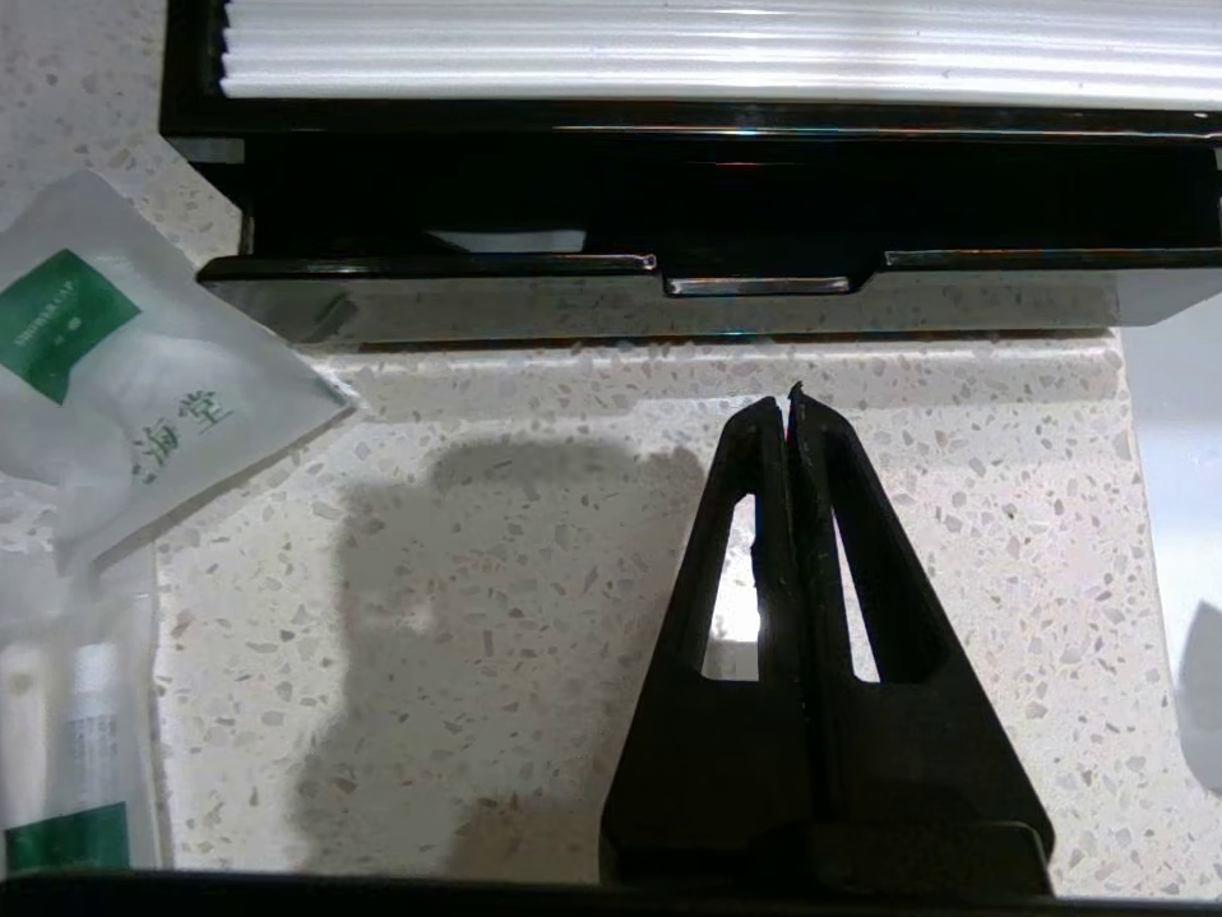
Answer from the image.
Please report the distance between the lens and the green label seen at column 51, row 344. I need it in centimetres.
18.1 centimetres.
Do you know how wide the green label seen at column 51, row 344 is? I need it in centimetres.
2.8 centimetres.
